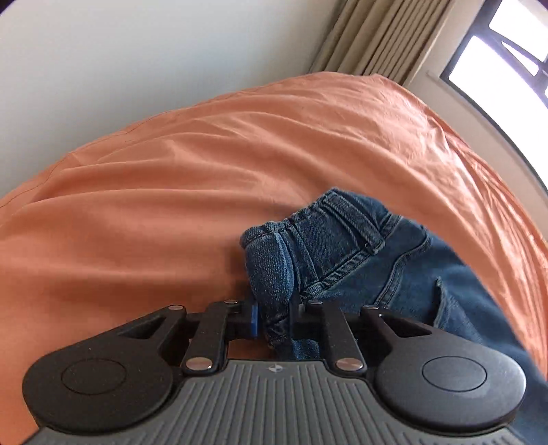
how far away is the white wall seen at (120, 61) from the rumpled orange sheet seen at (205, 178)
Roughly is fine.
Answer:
The 3D distance between the rumpled orange sheet seen at (205, 178) and the white wall seen at (120, 61) comes to 68 cm.
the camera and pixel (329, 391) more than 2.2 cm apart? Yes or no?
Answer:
yes
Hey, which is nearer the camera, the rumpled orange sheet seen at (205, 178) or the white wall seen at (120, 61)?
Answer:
Comparing the rumpled orange sheet seen at (205, 178) and the white wall seen at (120, 61), the smaller distance from the camera belongs to the rumpled orange sheet.
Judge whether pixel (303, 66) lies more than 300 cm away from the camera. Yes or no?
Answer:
no
